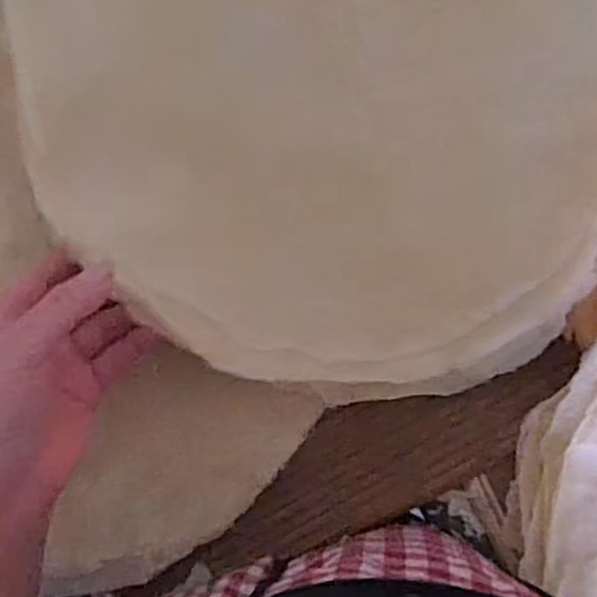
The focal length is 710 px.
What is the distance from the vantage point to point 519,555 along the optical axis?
435mm

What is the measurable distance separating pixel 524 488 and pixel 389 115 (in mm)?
241

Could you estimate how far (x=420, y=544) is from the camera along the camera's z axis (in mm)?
383

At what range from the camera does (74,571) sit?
39.7cm

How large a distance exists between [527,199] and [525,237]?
2.3 cm

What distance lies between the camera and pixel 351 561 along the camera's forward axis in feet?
1.10

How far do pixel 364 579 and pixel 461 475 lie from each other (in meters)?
0.14

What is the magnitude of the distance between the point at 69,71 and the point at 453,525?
0.34m

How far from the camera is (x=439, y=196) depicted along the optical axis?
414mm

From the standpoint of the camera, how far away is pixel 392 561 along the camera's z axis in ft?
1.15

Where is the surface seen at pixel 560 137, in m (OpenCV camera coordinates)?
(0.153, -0.094, 0.410)

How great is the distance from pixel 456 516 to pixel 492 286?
147mm

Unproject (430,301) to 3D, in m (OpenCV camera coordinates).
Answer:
(0.078, 0.002, 0.412)

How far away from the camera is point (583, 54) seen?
1.367 feet

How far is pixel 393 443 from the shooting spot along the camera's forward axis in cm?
44.1

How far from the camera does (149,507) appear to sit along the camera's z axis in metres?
0.41

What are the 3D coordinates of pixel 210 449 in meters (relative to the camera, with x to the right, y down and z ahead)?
(-0.051, 0.088, 0.415)
